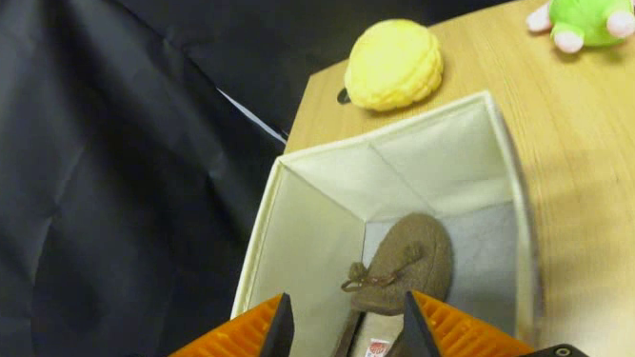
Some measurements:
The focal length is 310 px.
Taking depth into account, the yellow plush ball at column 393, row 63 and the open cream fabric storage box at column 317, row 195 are 23.3 centimeters apart.
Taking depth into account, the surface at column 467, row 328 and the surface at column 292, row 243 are 18.2 centimeters apart.
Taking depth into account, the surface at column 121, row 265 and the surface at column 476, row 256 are 73.9 centimeters apart.
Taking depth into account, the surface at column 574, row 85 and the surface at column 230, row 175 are 81.2 centimeters apart.
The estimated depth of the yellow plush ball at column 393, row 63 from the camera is 38.0 centimeters.
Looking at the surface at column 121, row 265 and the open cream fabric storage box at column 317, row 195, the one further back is the surface at column 121, row 265.
